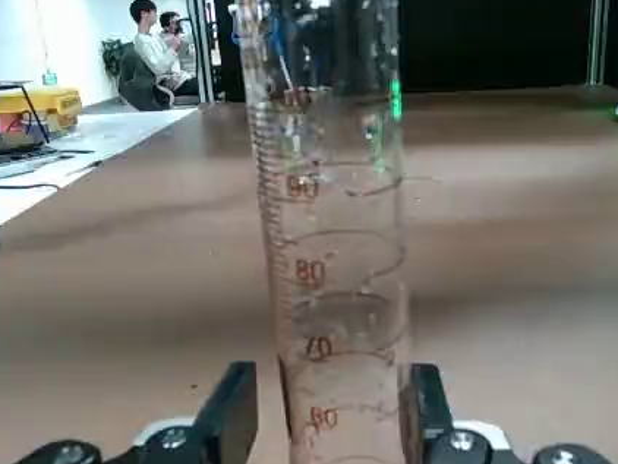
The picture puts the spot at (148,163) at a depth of 95 centimetres.
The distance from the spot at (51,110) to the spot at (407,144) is 79 centimetres.
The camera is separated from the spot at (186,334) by 40 centimetres.
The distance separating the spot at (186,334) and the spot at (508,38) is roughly 152 centimetres.
